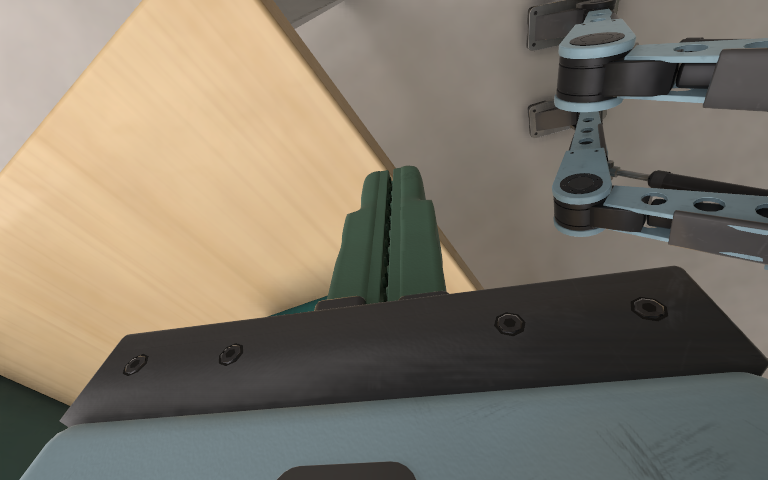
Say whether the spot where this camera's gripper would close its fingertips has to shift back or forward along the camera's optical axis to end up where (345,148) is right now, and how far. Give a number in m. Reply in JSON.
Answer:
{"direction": "forward", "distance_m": 0.132}

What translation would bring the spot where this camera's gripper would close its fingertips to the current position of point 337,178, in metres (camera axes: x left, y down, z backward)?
(0.044, -0.030, -0.148)

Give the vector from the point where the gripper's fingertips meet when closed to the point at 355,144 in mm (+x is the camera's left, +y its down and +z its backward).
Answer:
(27, -54, -129)

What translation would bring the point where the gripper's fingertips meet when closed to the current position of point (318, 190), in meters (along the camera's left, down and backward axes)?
(0.061, -0.021, -0.156)

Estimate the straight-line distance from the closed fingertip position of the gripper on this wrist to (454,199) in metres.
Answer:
1.036

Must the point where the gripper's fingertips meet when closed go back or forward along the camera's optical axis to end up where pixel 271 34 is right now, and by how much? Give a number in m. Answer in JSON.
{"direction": "forward", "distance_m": 0.085}

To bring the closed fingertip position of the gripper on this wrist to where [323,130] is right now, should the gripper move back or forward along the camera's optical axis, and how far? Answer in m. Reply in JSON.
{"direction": "forward", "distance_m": 0.124}

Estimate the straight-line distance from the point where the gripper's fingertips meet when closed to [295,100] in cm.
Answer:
15.4

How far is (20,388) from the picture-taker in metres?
0.518

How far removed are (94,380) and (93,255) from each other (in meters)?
0.378

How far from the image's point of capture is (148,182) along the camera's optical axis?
0.308 metres

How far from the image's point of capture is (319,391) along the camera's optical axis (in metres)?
0.056

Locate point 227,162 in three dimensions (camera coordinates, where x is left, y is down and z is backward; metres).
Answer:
(0.129, -0.064, -0.294)

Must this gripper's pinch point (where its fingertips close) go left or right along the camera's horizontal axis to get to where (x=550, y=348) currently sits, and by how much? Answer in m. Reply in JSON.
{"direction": "right", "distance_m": 0.020}

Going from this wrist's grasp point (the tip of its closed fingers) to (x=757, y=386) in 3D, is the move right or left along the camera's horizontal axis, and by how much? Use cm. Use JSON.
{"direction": "right", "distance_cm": 4.0}

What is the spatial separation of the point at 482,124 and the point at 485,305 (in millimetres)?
1035

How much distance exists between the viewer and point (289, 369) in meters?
0.061

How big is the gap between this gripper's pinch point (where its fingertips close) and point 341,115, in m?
0.142

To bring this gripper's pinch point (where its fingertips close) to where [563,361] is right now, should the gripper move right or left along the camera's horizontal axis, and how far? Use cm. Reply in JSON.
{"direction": "right", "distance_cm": 2.1}

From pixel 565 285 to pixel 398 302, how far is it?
0.097ft
